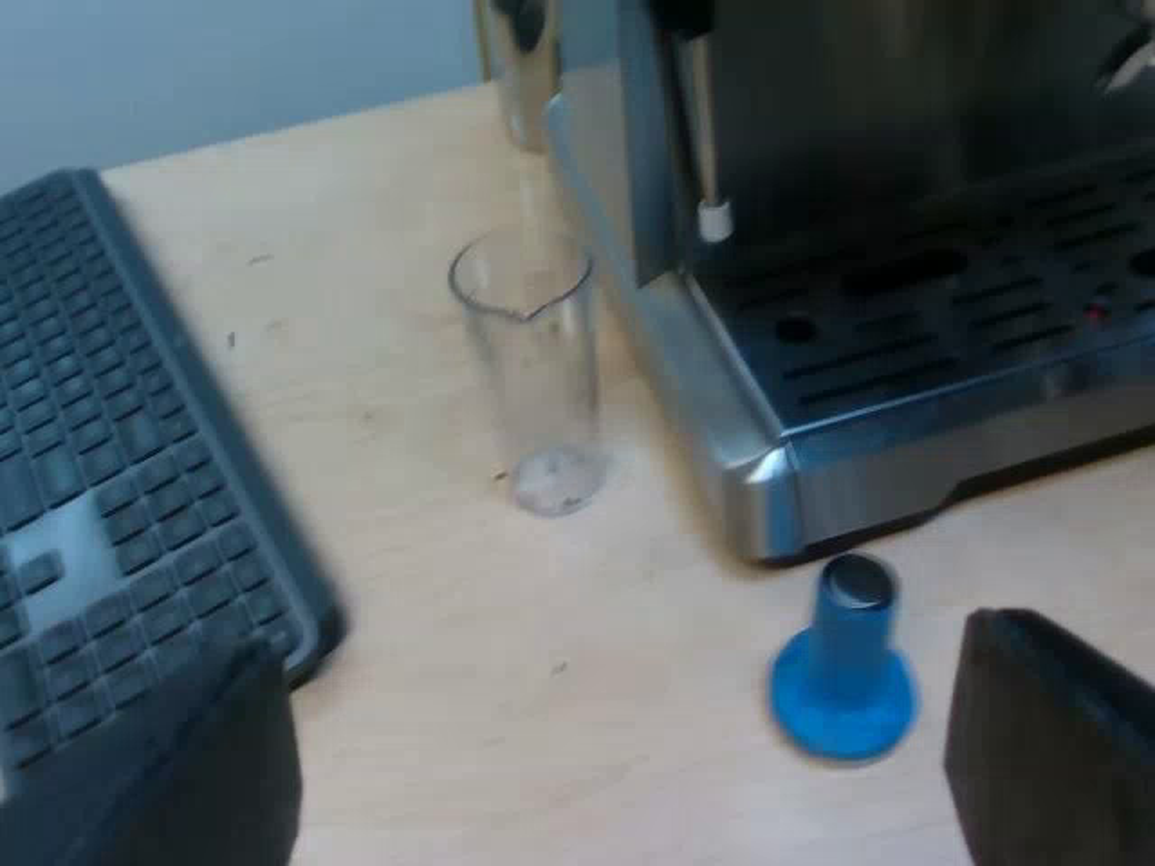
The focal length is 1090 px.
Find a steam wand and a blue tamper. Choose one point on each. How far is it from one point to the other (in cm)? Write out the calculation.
Steam wand: at (708, 145), depth ≈ 43.0 cm
Blue tamper: at (843, 661), depth ≈ 35.1 cm
Offset in the image plane ≈ 19.1 cm
Depth offset = 43.0 - 35.1 = 7.9 cm
Straight-line distance = sqrt(offset in the image plane^2 + depth offset^2) = sqrt(19.1^2 + 7.9^2) = 20.7 cm
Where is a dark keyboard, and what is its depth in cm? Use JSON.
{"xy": [127, 469], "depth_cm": 48.7}
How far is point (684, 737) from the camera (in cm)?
38.8
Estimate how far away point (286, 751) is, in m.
0.12
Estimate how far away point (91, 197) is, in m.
0.65
